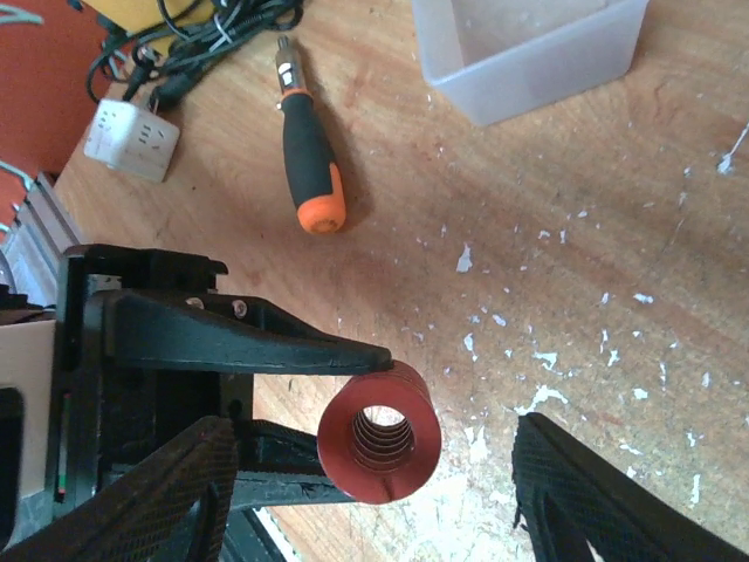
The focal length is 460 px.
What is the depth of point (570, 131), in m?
0.271
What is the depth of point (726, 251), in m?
0.224
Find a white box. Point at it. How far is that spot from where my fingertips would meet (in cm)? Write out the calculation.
Where the fingertips would meet: at (375, 435), depth ≈ 9.6 cm
White box: at (503, 57), depth ≈ 22.3 cm
Forward = object depth - fingertip depth = 22.3 - 9.6 = 12.7 cm
Right of the fingertips ≈ 6.5 cm
Down from the fingertips ≈ -14.2 cm
Straight-line distance = sqrt(forward^2 + right^2 + down^2) = sqrt(12.7^2 + 6.5^2 + (-14.2)^2) = 20.1 cm
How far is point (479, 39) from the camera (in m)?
0.308
